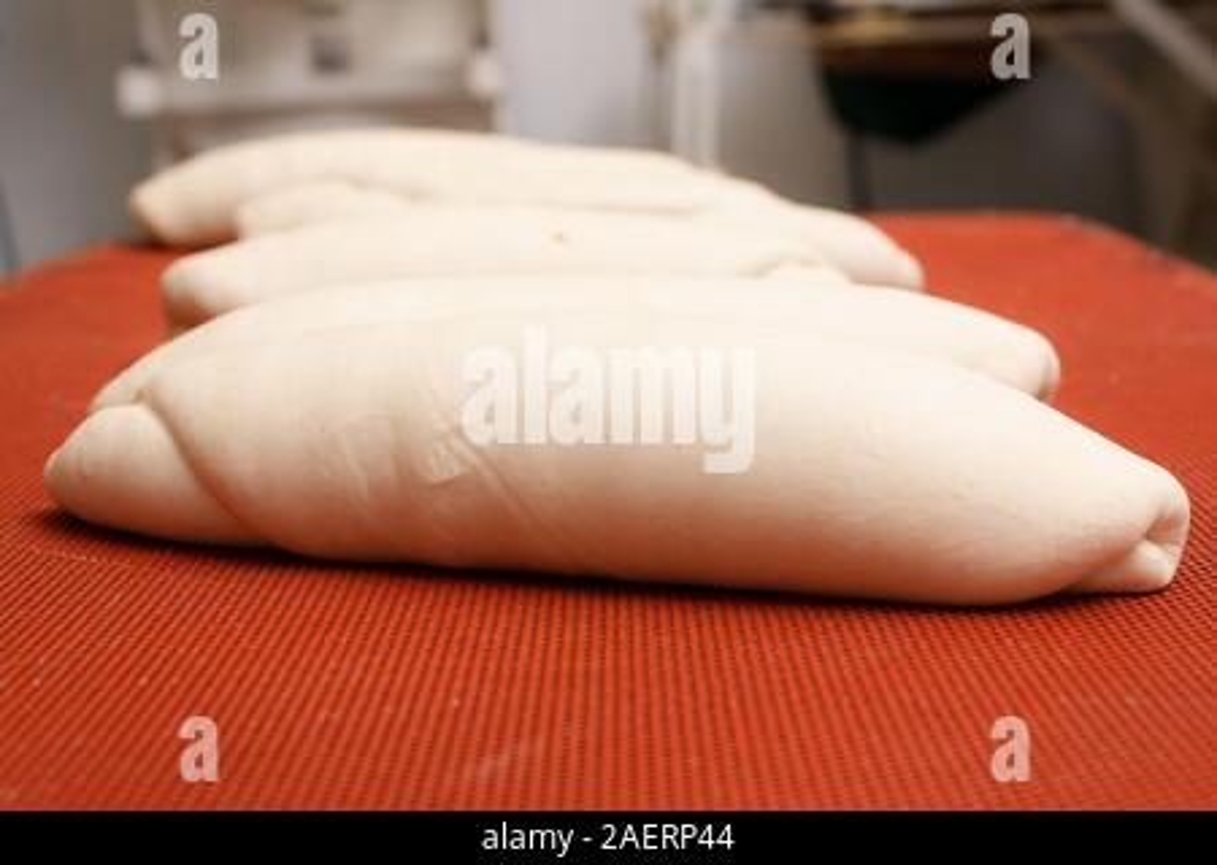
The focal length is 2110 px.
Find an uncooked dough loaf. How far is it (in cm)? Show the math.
Pixel: (631, 509)
Edges: (79, 428), (1183, 501)
Apparent size = sqrt((1183 - 79)**2 + (501 - 428)**2) = 1106 px
True size ~ 29.0 cm
Depth = focal length * true size / apparent size = 2110 * 29.0 / 1106 = 55.3 cm
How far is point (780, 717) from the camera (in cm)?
49.2
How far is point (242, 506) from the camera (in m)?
0.58
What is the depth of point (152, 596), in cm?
55.9
